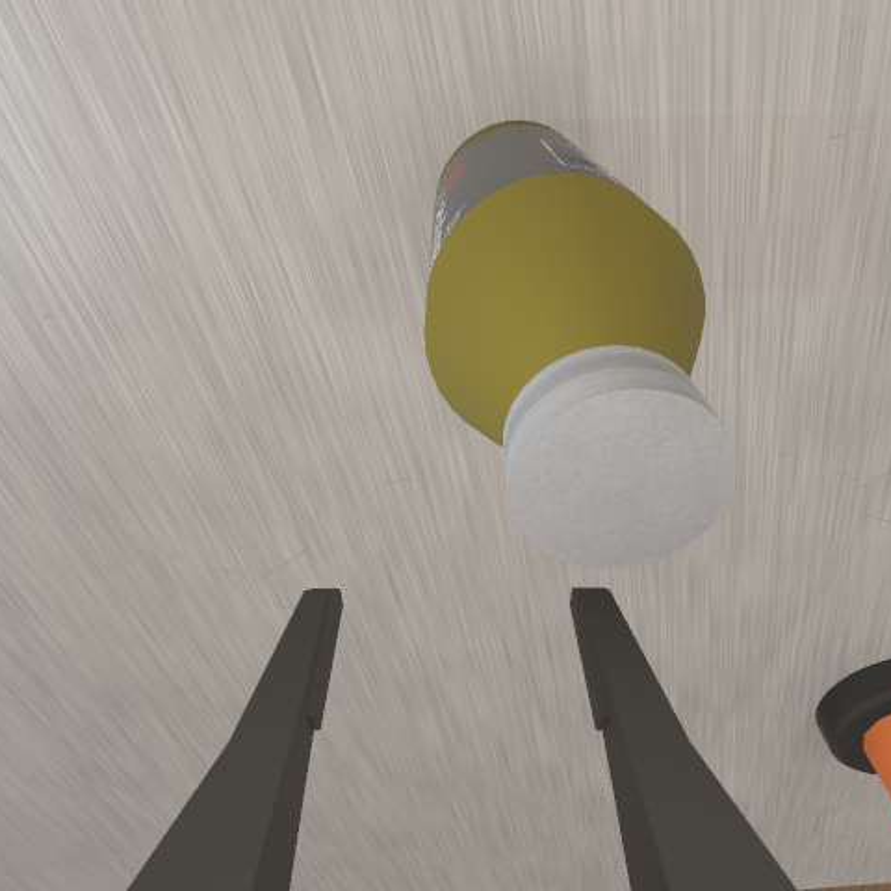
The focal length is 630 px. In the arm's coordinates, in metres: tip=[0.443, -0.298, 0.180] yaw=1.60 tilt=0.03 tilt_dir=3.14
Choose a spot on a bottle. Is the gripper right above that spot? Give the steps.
Bottle: pixel (554, 294)
Spot straight below the gripper: (451, 283)
Error right in the picture ≈ 0.017 m
Error up in the picture ≈ 0.046 m
Picture right, in the arm's axes = (cos(yaw), sin(yaw)) = (cos(1.60), sin(1.60)) = (-0.029, 1.000)
Picture up, in the arm's axes = (-sin(yaw), cos(yaw)) = (-1.000, -0.029)
Move = error right · picture right + error up · picture up = 0.017 · (-0.029, 1.000) + 0.046 · (-1.000, -0.029) = (-0.046, 0.016) m
Target = tip + move = (0.443, -0.298) + (-0.046, 0.016) = (0.397, -0.282) m
Length of the move = √((-0.046)² + 0.016²) = 0.049 m
Lined up (within 0.02 m)? 0.049 ≥ 0.02, so no
